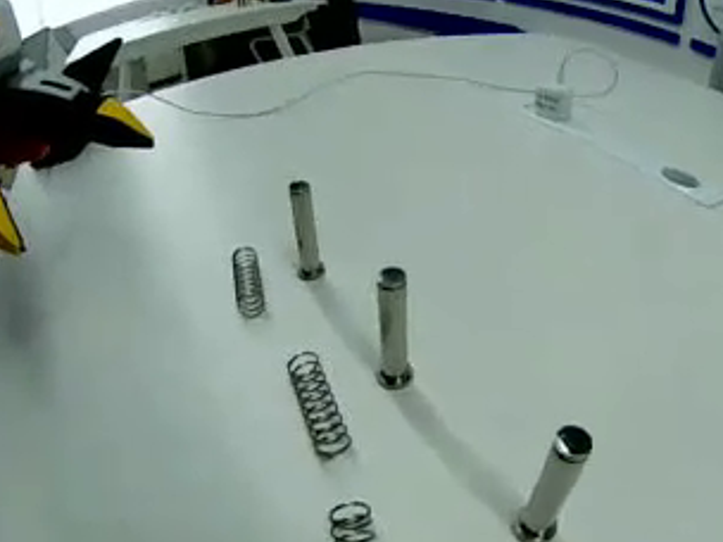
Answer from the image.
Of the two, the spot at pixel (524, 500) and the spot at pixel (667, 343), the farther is the spot at pixel (667, 343).
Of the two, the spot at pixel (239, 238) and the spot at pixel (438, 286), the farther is the spot at pixel (239, 238).
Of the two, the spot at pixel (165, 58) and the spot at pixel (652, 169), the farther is the spot at pixel (165, 58).
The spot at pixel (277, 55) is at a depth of 2271 millimetres.
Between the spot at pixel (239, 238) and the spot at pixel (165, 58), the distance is 4478 millimetres.
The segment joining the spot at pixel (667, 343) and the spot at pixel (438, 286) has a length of 131 millimetres.
